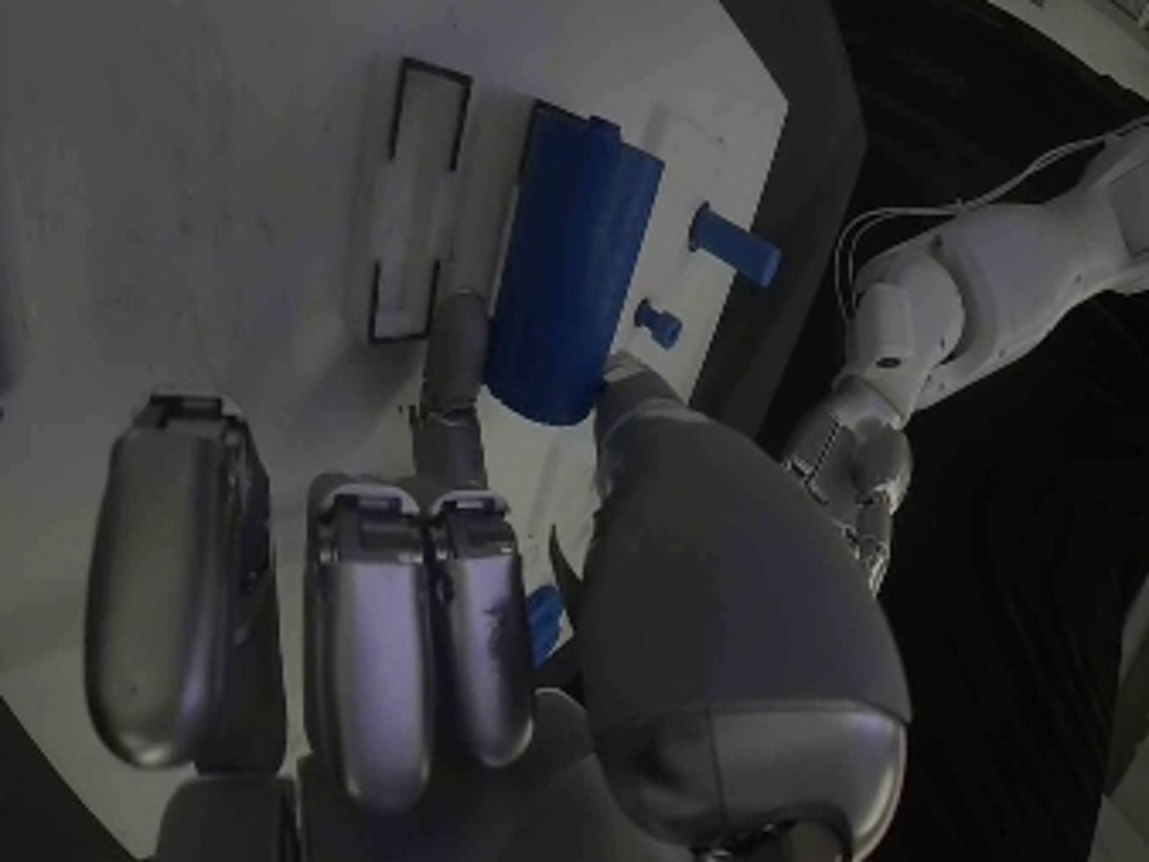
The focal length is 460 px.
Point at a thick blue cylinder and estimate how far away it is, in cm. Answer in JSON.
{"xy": [584, 195], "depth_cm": 9.6}
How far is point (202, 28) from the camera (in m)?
0.061
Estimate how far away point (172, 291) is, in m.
0.079
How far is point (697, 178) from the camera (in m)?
0.195
